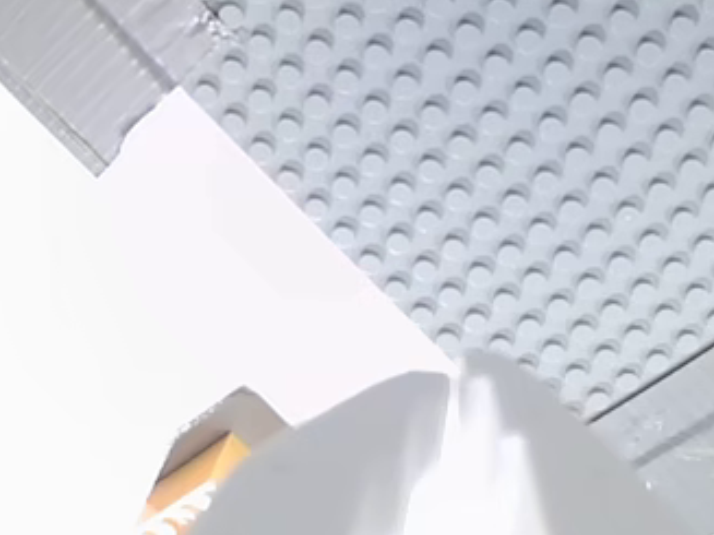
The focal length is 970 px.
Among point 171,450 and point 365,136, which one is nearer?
point 365,136

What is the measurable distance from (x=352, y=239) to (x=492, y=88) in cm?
4.8

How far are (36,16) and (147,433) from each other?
0.399 feet

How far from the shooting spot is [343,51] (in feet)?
0.62

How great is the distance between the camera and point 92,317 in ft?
0.80

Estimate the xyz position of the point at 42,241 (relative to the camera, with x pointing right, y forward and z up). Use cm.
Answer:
(-7.8, 23.3, 0.5)

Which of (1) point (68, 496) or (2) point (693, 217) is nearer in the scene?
(2) point (693, 217)

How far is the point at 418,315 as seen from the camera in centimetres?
21.8

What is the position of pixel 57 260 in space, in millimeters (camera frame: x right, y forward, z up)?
(-75, 236, 1)

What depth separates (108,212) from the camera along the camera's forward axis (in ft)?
0.74

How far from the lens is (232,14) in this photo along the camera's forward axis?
0.629ft

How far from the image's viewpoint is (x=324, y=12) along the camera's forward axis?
0.614 feet

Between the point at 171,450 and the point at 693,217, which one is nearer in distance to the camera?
the point at 693,217

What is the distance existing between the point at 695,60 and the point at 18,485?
0.773 ft

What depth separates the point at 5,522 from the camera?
1.002 ft

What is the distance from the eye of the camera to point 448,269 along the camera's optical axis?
209mm

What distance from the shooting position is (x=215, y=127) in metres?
0.21

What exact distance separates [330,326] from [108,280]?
0.187 feet

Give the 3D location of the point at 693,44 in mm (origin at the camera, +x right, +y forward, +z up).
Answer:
(63, 171, 41)

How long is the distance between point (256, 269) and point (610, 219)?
8.1 cm

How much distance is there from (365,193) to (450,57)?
0.04 m
